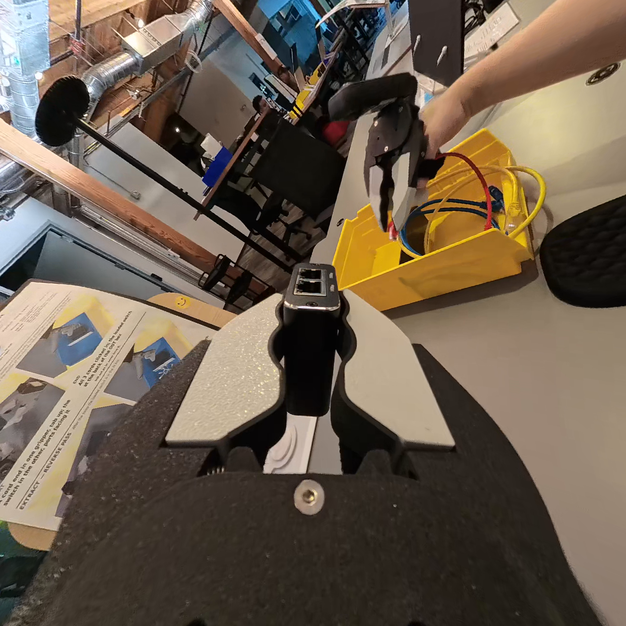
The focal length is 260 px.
| z offset the spot at (448, 290) from the grey table located at (508, 372) | 11 centimeters. |
| viewer distance to the black switch located at (311, 338) | 10 centimeters. |
| camera depth of the printed instruction sheet located at (67, 372) | 36 centimeters. |
| the spot at (426, 59) distance from lens | 68 centimeters. |
| depth gap the spot at (552, 307) vs the spot at (386, 353) | 21 centimeters. |
| the spot at (552, 68) camera distance | 27 centimeters. |
| est. distance the grey table located at (508, 372) to the printed instruction sheet located at (67, 372) | 56 centimeters. |
